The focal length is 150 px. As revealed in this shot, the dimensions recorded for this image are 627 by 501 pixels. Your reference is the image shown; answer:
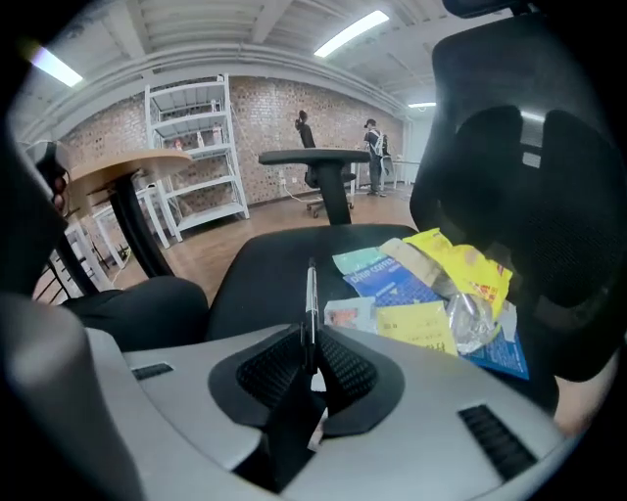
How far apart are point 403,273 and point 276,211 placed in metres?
2.003

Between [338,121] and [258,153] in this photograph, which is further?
[338,121]

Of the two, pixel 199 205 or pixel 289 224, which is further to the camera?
pixel 199 205

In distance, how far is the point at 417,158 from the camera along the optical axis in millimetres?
3568

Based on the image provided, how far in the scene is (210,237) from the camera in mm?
1469

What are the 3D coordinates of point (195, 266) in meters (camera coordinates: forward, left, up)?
(1.006, 0.936, -0.144)

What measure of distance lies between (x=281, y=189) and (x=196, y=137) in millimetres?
1613

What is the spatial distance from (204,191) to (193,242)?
92.9cm

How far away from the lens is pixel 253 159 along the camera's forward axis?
2.071 m

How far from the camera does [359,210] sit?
183.5 cm

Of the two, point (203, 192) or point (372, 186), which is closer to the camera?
point (203, 192)

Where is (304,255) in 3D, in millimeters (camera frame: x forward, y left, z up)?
(241, 12, -12)

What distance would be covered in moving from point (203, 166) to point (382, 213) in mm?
2591

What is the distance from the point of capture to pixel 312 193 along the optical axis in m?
2.888

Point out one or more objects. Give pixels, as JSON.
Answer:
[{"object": "chair seat", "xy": [260, 263]}, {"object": "thin pen", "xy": [310, 299]}]

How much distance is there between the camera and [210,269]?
96.3 cm

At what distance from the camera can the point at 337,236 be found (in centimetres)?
28.5

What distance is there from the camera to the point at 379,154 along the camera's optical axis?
7.197 feet
